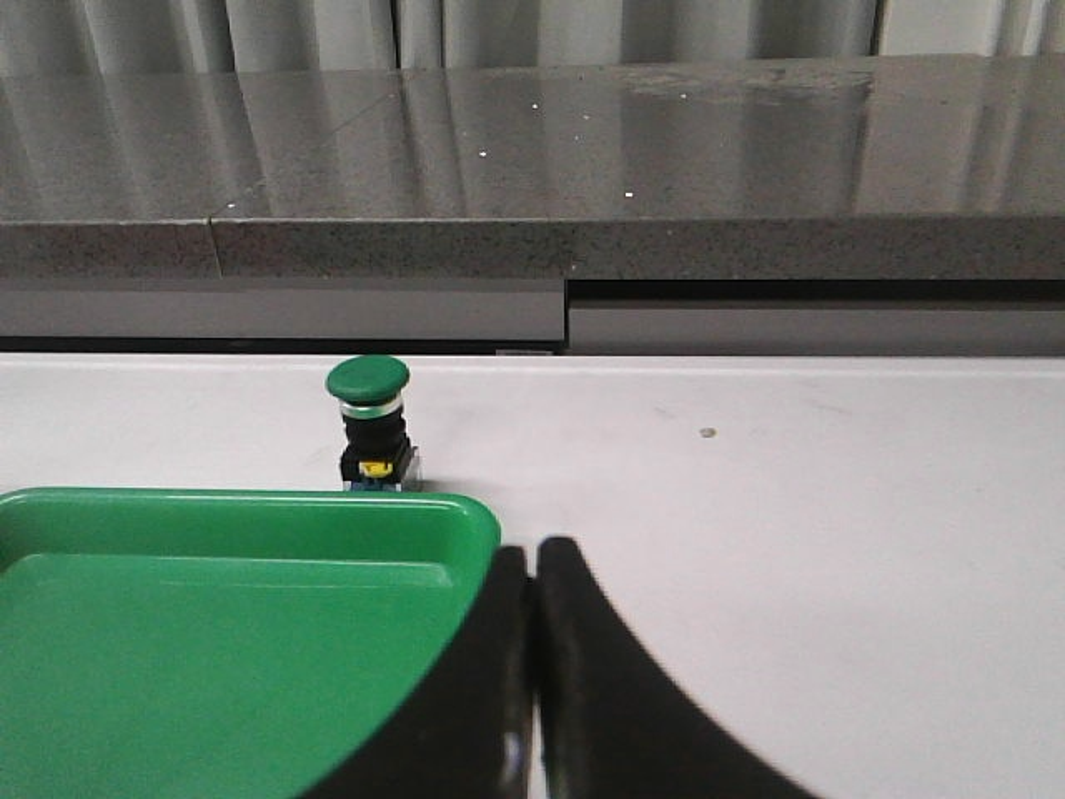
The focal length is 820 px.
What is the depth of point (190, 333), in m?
0.574
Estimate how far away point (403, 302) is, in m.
0.552
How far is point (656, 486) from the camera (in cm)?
42.3
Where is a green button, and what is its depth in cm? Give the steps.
Location: (368, 378)
Edge pixels: (326, 379), (406, 379)
Size in the image = 406 - 326 = 80 px
True size ~ 3.6 cm
Distance from the camera = focal length * true size / size in the image = 820 * 3.6 / 80 = 36.9 cm
